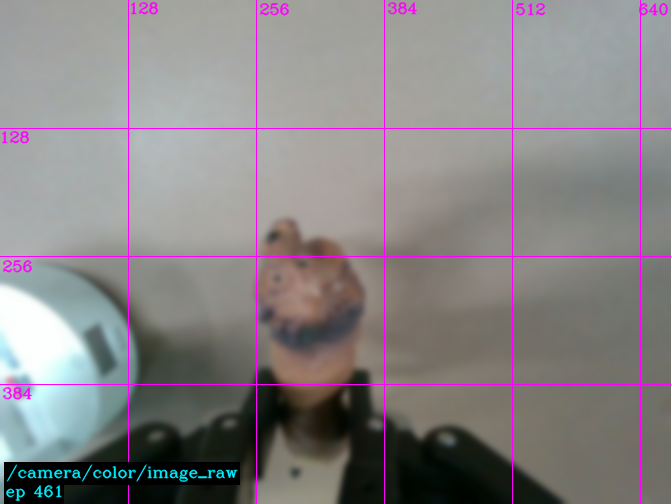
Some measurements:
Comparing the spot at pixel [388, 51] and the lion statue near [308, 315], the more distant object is the spot at pixel [388, 51].
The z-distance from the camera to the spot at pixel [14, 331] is 22.3 cm.
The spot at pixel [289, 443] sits 14.6 cm from the camera.
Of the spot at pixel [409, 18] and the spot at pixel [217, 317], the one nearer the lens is the spot at pixel [409, 18].
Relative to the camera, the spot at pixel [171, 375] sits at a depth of 25.5 cm.
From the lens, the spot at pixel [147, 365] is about 25.5 cm away.
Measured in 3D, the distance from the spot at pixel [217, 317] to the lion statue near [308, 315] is 14.9 cm.
